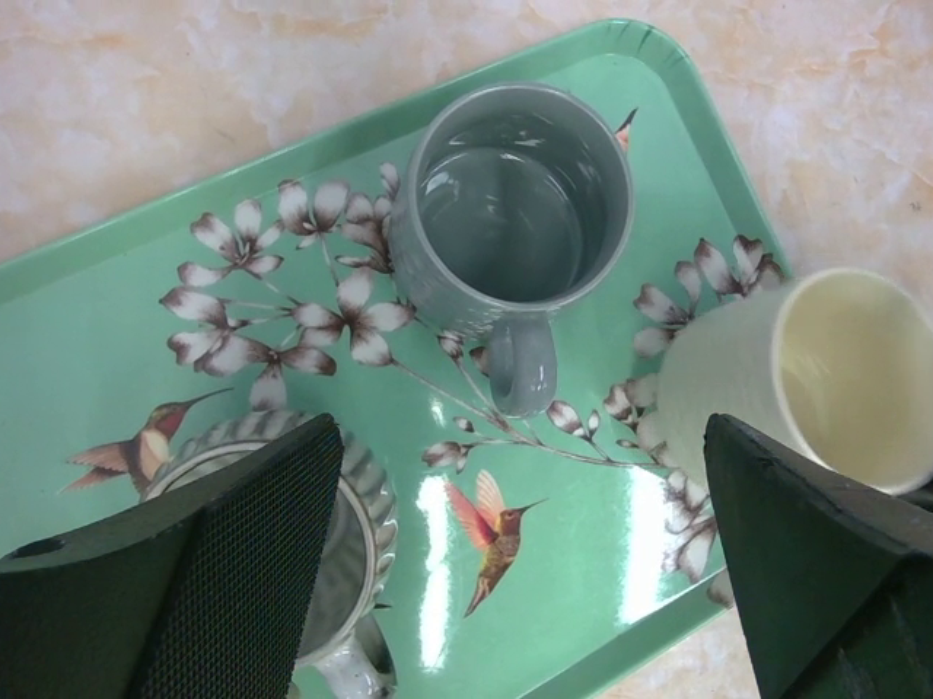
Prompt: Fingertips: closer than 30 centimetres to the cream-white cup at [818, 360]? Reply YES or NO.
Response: YES

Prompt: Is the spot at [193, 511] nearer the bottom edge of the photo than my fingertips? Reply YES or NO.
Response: YES.

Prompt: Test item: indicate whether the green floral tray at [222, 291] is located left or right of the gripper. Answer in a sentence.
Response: With the gripper as reference, the green floral tray at [222, 291] sits to the left.

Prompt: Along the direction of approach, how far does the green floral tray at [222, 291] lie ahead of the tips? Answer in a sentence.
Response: The green floral tray at [222, 291] lies ahead of the gripper tips, along the gripper axis, by 13.2 centimetres.

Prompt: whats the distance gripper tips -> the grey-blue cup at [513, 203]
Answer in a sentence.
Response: Measured from the fingertips, the grey-blue cup at [513, 203] is 20.0 centimetres away.

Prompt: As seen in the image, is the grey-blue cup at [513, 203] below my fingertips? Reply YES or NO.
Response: NO.

